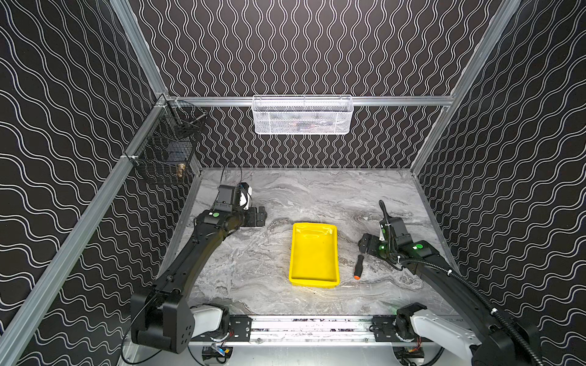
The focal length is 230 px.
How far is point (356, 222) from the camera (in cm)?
102.8
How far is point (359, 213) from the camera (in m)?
1.058
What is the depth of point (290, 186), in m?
1.161
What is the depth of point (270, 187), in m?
1.153
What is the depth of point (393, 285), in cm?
85.2
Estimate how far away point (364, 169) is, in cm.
124.8
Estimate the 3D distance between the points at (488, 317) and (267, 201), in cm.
85.5
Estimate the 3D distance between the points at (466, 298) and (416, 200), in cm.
70.9
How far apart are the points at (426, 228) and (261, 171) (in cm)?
83.7
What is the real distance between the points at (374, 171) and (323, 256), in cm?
56.7
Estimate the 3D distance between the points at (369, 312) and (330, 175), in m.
0.659
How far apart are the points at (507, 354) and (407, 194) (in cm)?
81.4
